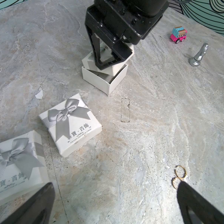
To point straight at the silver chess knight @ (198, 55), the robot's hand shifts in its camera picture up.
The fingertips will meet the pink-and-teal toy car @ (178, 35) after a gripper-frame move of 18.4 cm to the right, 11.6 cm up and 36.6 cm forward.
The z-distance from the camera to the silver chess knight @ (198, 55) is 33.6 cm.
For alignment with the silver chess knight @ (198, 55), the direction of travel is right.
